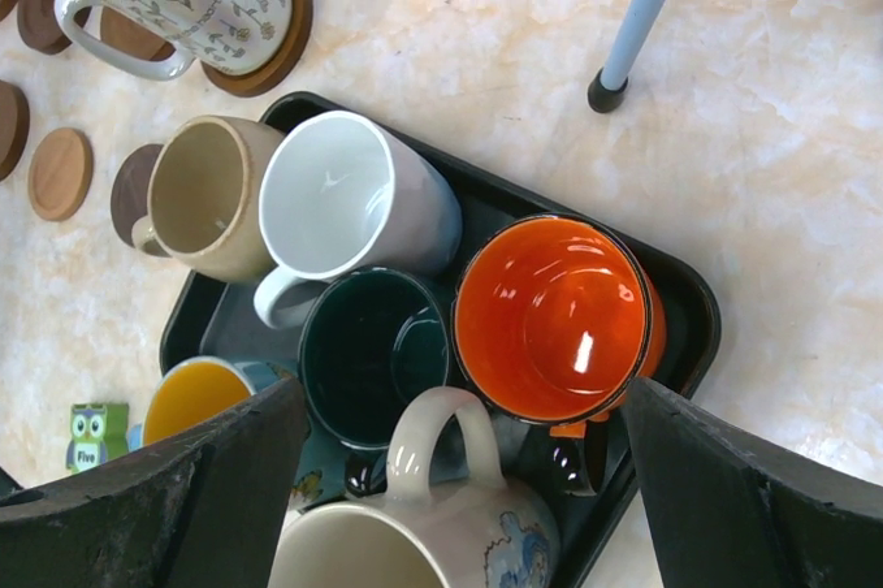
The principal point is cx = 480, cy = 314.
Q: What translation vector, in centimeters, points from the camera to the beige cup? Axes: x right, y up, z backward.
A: (-17.4, 5.4, -34.6)
